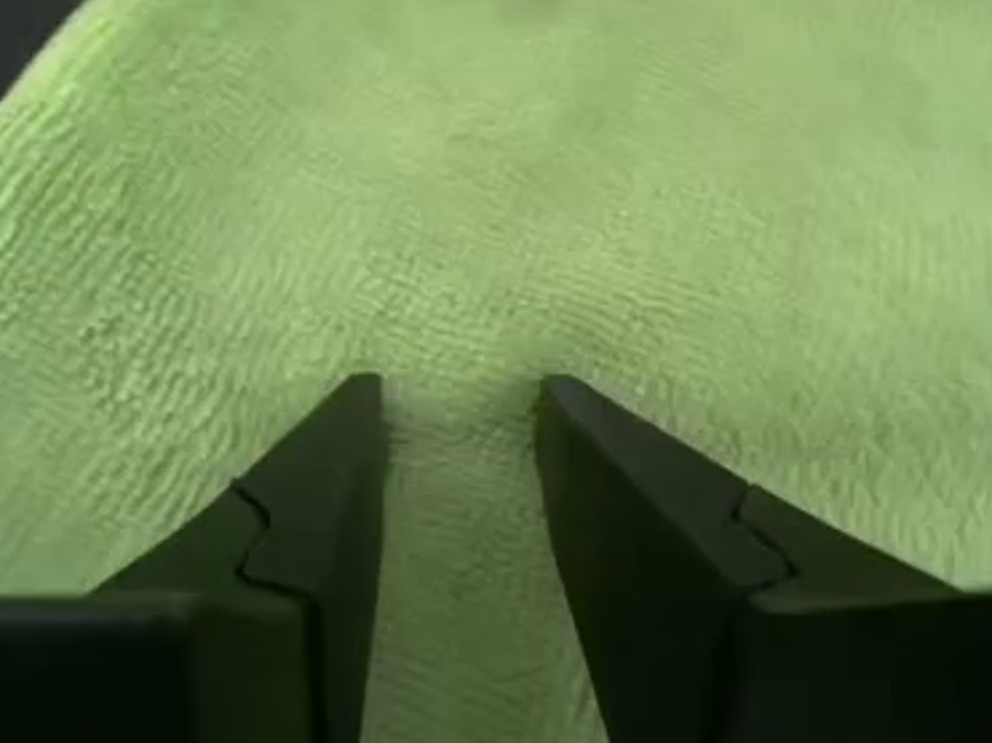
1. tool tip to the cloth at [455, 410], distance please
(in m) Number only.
0.004
